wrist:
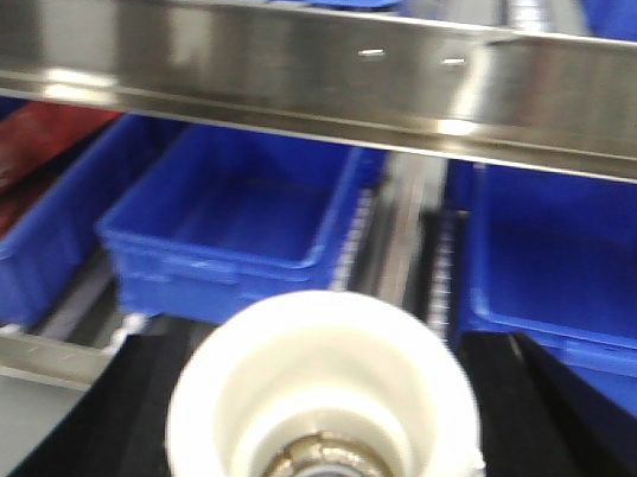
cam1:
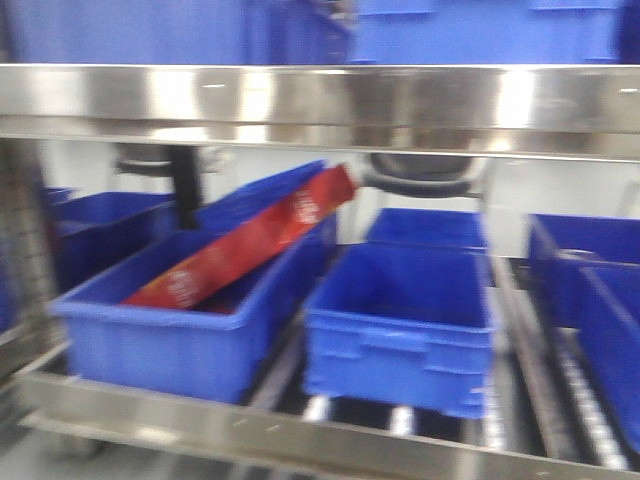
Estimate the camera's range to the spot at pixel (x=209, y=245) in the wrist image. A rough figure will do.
109 cm.
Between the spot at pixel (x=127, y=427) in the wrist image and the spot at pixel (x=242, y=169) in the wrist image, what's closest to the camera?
The spot at pixel (x=127, y=427) in the wrist image.
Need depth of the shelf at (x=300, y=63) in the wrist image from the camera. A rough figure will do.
43 cm.
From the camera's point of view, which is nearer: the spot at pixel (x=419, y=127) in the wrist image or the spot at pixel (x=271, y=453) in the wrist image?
The spot at pixel (x=271, y=453) in the wrist image.
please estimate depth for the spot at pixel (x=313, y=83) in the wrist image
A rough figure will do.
44 cm.
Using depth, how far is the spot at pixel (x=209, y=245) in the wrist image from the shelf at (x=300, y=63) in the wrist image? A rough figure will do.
70 cm.
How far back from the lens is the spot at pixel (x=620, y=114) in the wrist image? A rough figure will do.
41 cm.
